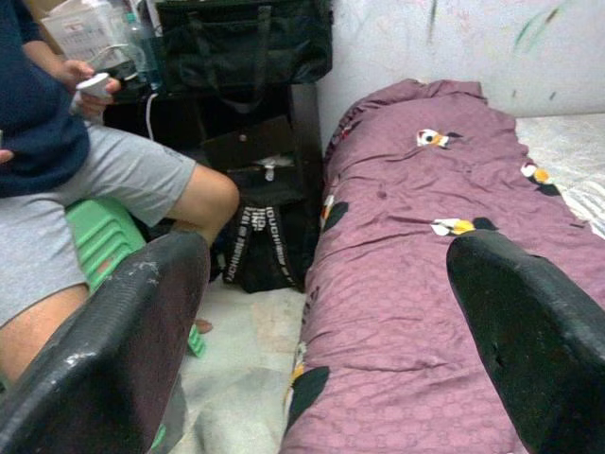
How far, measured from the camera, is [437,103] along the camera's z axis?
1184 millimetres

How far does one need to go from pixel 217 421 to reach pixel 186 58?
0.897 metres

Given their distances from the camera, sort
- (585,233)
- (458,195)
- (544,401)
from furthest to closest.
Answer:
(458,195), (585,233), (544,401)

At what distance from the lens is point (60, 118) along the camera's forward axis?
664 mm

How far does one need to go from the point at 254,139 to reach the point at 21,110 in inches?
22.97

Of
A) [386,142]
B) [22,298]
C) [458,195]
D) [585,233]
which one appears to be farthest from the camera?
[386,142]

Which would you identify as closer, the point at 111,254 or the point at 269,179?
the point at 111,254

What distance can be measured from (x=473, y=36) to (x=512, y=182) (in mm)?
606

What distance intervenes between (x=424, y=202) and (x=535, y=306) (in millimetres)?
786

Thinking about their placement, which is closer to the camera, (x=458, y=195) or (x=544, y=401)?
(x=544, y=401)

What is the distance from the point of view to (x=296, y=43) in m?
0.930

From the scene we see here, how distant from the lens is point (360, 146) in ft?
3.529

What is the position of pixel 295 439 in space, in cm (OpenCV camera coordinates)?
(-1.1, 24.1, 43.5)

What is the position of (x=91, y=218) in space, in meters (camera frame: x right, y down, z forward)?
(-0.417, -0.018, 0.748)

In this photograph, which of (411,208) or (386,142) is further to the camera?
(386,142)

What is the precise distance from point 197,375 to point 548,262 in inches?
41.45

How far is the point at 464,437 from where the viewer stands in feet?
1.291

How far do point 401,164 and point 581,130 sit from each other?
0.574 metres

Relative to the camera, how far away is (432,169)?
3.058ft

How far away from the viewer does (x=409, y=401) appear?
439 millimetres

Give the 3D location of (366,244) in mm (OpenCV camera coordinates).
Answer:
(117, 33, 735)

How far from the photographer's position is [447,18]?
1172 mm

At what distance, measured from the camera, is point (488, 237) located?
0.087 m
